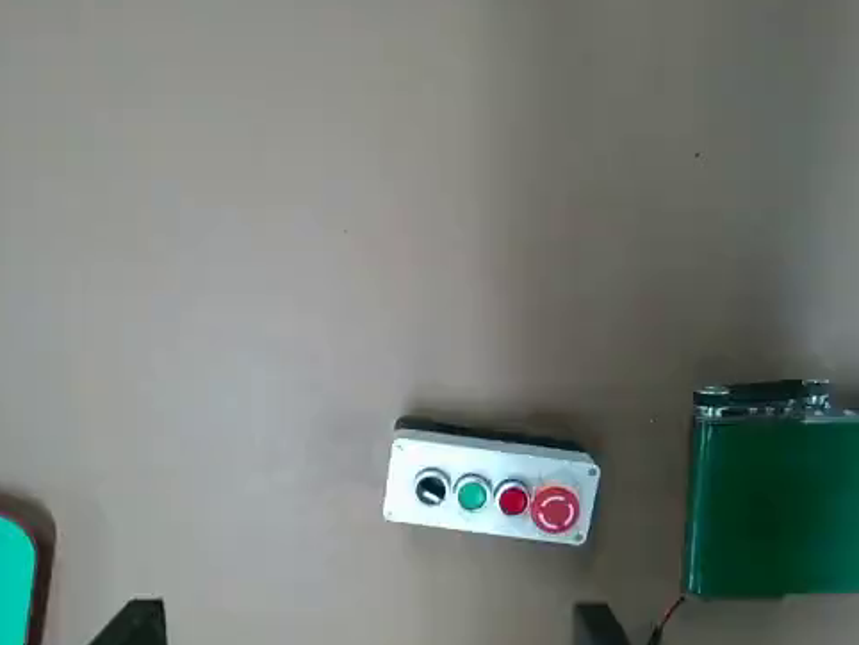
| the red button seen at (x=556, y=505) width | 3.8 cm |
